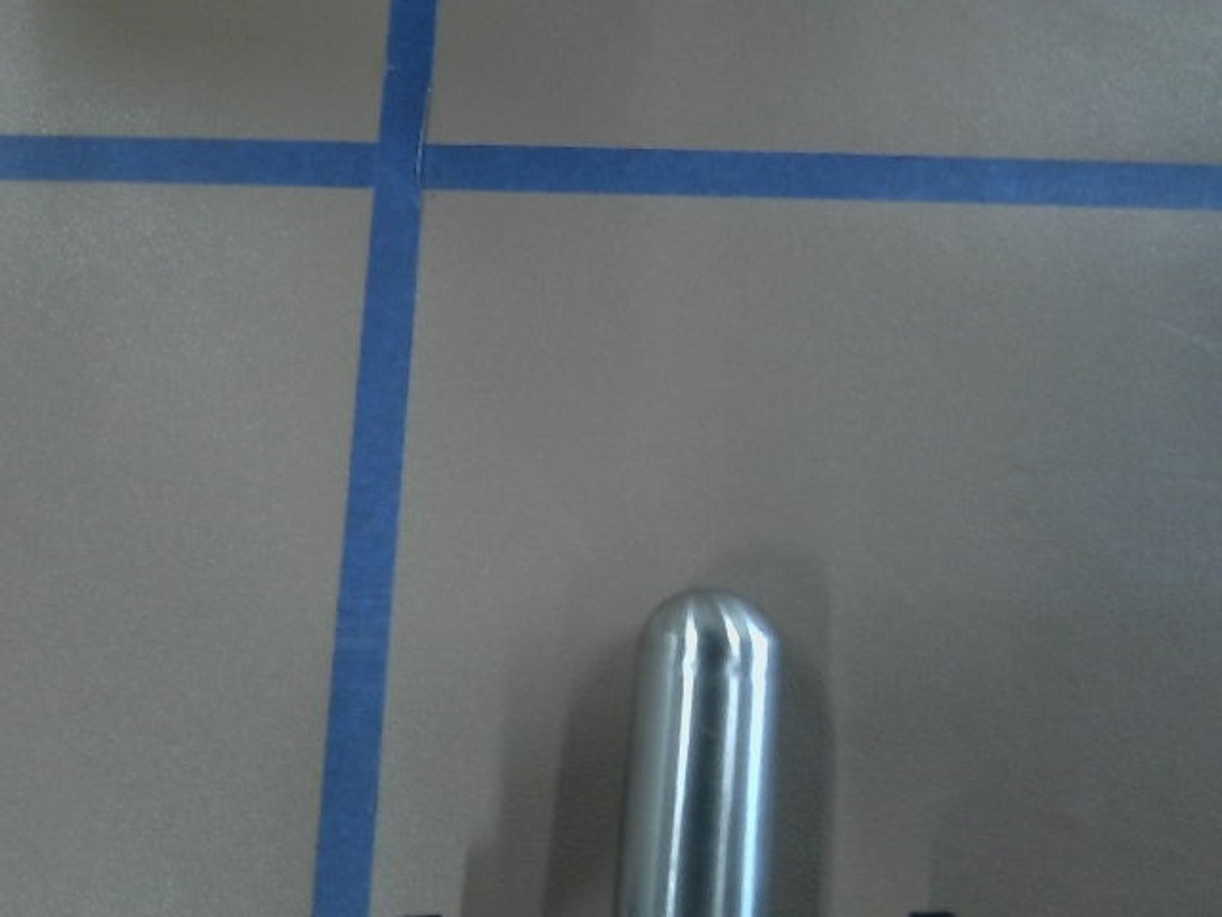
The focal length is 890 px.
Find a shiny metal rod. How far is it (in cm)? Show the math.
Location: (697, 820)
Endpoints: (633, 751), (772, 758)
Size in pixels = sqrt((772 - 633)^2 + (758 - 751)^2) = 139 px
Physical size: about 2.3 cm
Depth = focal length * physical size / size in pixels = 890 * 2.3 / 139 = 14.7 cm
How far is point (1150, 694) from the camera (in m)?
0.157
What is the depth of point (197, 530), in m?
0.164
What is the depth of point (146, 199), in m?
0.176
